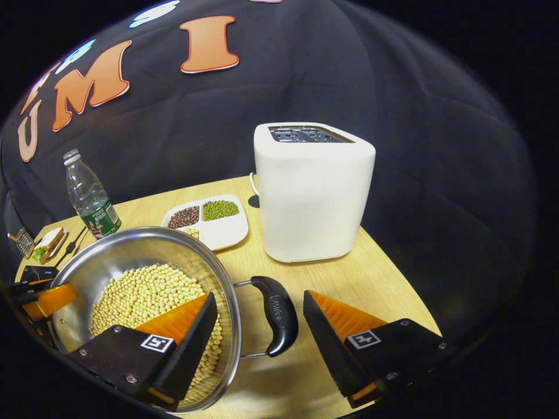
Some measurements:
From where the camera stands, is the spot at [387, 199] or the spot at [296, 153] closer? the spot at [296, 153]
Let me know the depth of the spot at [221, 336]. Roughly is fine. about 123 mm
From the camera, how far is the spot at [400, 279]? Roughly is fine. about 181 mm
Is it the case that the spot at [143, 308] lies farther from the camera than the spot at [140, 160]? no
